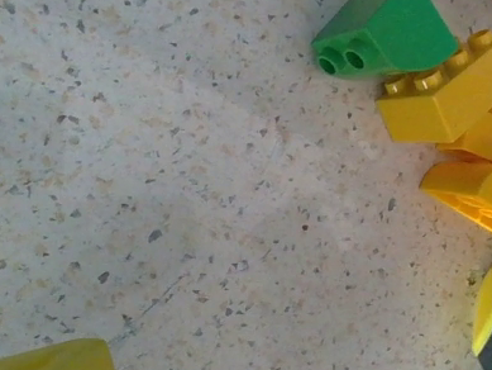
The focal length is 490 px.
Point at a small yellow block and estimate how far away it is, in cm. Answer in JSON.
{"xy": [435, 104], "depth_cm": 16.8}
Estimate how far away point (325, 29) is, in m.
0.174
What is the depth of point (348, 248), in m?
0.192
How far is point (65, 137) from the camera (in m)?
0.137
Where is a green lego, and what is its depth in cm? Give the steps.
Location: (387, 31)
Endpoints: (317, 62), (438, 12)
Apparent span = √((438 − 317)² + (62 − 12)²) = 131 px
Real span ≈ 4.4 cm
Distance from the camera = focal length × real span ÷ apparent span = 490 × 4.4 ÷ 131 = 16.5 cm
